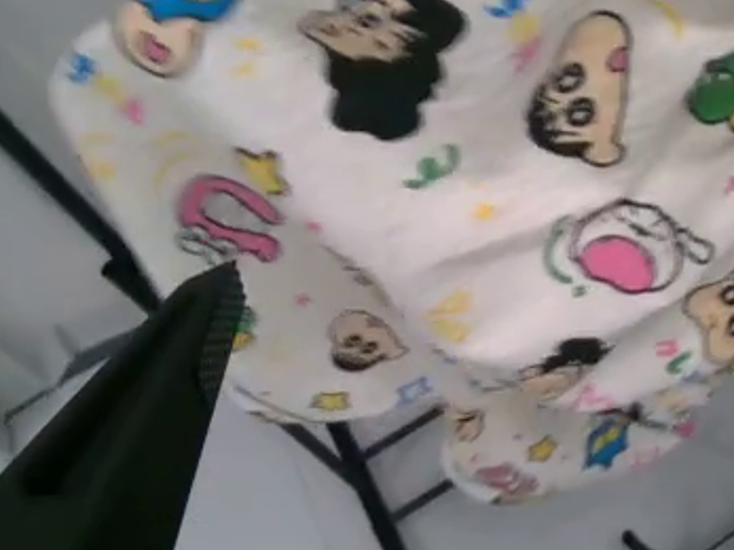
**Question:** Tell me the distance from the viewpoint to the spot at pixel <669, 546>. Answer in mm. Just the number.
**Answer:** 1037

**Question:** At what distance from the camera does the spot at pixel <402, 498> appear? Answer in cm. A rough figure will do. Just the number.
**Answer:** 125

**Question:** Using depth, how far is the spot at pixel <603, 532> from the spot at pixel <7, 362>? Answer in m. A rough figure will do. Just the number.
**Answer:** 1.35

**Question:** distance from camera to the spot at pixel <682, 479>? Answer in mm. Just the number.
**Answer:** 1090

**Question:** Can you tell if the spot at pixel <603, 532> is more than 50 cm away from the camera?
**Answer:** Yes.

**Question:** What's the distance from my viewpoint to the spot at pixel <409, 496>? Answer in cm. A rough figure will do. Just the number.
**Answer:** 125

